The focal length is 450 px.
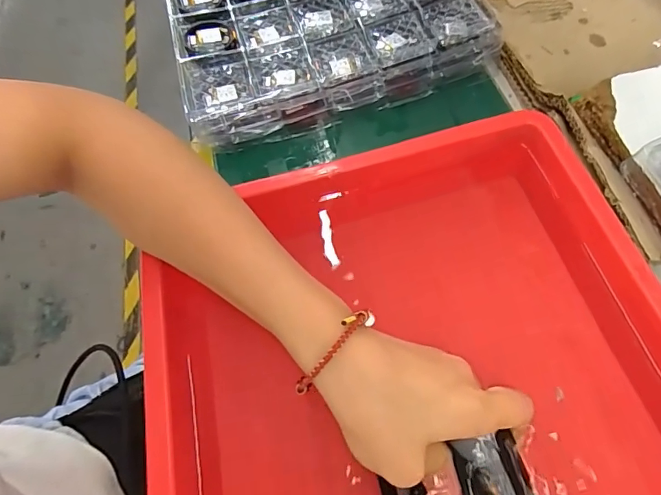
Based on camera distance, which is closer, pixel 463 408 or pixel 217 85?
pixel 463 408

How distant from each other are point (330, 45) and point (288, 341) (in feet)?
1.030

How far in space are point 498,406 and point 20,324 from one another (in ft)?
4.274

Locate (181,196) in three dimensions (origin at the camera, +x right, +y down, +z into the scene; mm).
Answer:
(-82, -30, 259)

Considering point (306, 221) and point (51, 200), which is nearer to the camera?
point (306, 221)

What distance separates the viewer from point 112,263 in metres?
1.277

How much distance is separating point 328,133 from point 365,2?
5.95 inches

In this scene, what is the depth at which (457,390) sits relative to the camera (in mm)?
233

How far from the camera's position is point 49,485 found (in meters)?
0.342

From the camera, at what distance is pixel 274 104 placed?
15.58 inches

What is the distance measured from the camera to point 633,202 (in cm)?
33.0

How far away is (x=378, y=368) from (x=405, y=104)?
0.283 metres

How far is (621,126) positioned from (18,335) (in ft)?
4.417

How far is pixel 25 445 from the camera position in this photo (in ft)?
1.216

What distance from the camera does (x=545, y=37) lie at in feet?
1.361

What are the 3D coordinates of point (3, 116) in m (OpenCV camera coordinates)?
(-0.158, -0.065, 0.229)

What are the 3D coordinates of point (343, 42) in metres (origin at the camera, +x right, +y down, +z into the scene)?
(0.014, -0.205, 0.428)

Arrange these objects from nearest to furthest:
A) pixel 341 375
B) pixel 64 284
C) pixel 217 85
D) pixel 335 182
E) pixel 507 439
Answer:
pixel 341 375
pixel 507 439
pixel 335 182
pixel 217 85
pixel 64 284

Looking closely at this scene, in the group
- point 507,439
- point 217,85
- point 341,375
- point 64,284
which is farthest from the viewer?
point 64,284

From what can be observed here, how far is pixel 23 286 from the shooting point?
4.197ft

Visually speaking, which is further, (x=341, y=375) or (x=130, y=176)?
(x=130, y=176)

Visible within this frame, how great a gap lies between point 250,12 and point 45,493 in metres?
0.435

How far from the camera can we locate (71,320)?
1.224m
